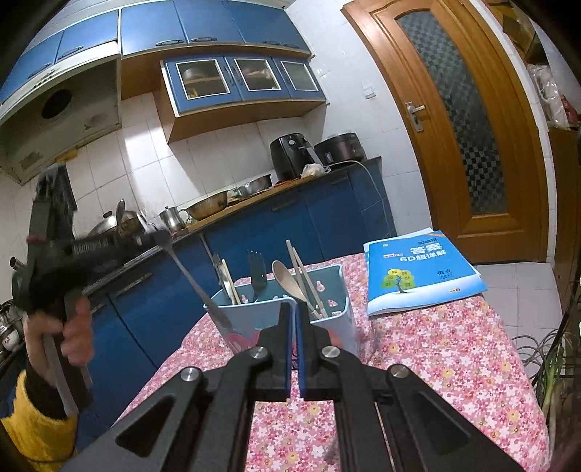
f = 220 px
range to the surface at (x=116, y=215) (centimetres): 52.5
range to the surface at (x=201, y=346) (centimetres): 39.9
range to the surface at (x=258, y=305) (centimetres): 24.4
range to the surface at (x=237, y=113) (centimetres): 107.8
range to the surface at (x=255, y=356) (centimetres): 7.5
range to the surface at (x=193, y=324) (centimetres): 67.9
